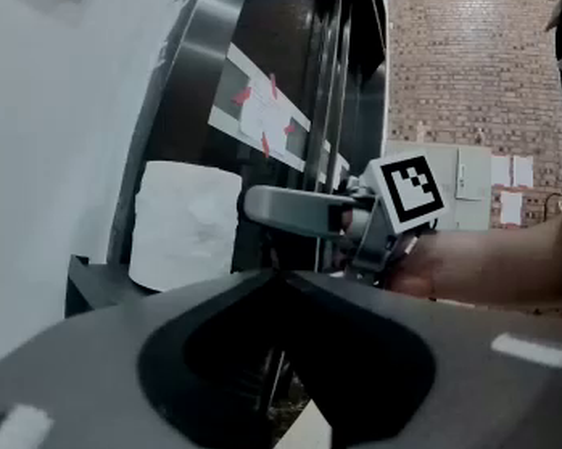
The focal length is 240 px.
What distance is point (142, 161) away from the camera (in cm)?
22.7

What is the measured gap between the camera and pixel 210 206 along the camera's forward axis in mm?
214

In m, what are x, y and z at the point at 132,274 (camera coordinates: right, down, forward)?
(-0.132, 0.051, 0.205)

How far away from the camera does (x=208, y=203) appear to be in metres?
0.212

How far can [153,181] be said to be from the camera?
192 mm

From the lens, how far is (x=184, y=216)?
0.201 meters

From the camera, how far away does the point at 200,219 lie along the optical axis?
0.210m

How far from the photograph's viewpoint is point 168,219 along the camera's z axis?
0.647 ft

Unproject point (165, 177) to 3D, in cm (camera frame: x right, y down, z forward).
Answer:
(-9.8, -3.6, 19.1)

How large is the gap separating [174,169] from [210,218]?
53mm

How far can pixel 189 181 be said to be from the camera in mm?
198

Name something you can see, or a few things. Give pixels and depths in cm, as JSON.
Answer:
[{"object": "roll", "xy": [184, 224], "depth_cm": 20.3}]
